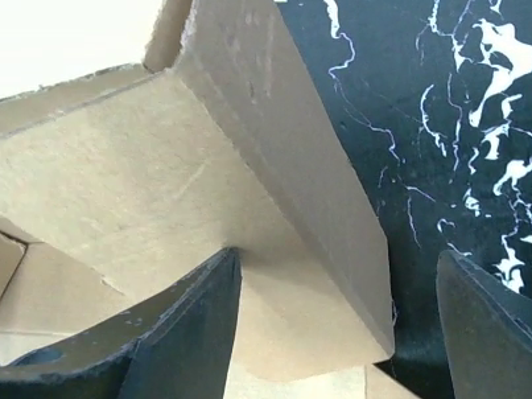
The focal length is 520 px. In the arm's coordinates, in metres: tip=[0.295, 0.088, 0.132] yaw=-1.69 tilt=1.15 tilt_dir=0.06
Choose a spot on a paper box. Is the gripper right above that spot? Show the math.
Paper box: at (119, 110)
Going straight down, the gripper lands at: (430, 289)
Error right in the picture: about -0.021 m
Error up in the picture: about 0.026 m
Picture right, in the arm's axes = (cos(yaw), sin(yaw)) = (cos(-1.69), sin(-1.69)) = (-0.119, -0.993)
Picture up, in the arm's axes = (-sin(yaw), cos(yaw)) = (0.993, -0.119)
Move = error right * picture right + error up * picture up = -0.021 * (-0.119, -0.993) + 0.026 * (0.993, -0.119) = (0.028, 0.018) m
New position = tip + move = (0.295, 0.088) + (0.028, 0.018) = (0.323, 0.106) m
Distance to move = sqrt(0.028^2 + 0.018^2) = 0.033 m
Lined up (within 0.02 m)? 0.033 >= 0.02, so no
